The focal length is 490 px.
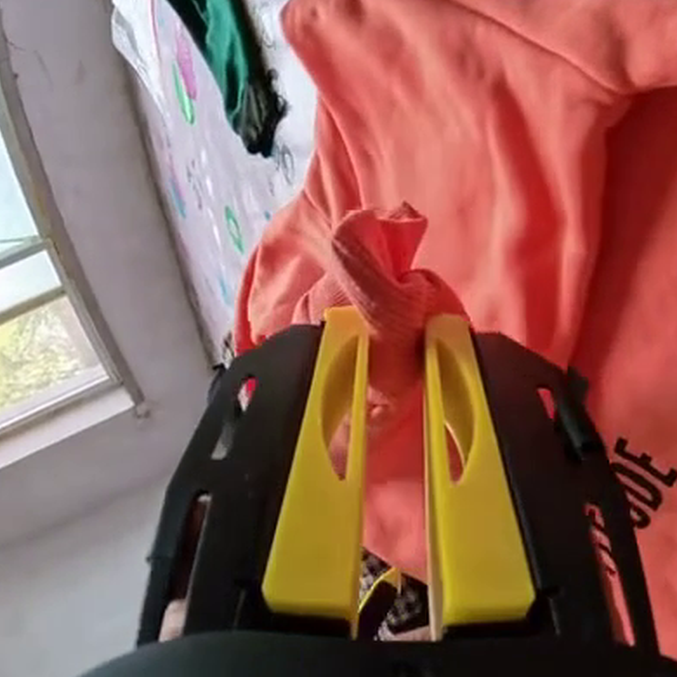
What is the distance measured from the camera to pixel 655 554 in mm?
211

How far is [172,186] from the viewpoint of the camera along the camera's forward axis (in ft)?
4.31

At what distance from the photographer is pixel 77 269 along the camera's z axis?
170.3 centimetres

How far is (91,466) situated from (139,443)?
0.834 ft

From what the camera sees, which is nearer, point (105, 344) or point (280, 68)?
point (280, 68)

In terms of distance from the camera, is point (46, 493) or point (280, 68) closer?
point (280, 68)

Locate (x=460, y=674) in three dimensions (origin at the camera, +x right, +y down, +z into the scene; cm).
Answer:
(1.3, 3.8, 4.7)

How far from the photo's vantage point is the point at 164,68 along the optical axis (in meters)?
0.86

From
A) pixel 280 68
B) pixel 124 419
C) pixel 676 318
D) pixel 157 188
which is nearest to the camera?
pixel 676 318

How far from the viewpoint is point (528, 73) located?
0.501 ft

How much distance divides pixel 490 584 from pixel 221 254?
1.00m

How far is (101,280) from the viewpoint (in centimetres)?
177.4

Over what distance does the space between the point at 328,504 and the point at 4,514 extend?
2518 mm

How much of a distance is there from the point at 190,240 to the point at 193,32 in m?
0.88

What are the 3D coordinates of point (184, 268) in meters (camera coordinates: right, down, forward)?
(-0.601, -0.265, 1.828)

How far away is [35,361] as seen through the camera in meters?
1.93

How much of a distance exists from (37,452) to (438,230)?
219.1cm

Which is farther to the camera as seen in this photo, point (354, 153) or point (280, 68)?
point (280, 68)

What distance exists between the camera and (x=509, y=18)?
15.2cm

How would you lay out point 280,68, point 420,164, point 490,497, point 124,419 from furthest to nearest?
point 124,419 > point 280,68 > point 420,164 > point 490,497

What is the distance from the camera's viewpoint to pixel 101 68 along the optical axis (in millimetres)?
1373

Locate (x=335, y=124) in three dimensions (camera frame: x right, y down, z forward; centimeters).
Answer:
(-0.4, -15.1, 32.4)

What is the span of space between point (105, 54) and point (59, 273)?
2.695ft
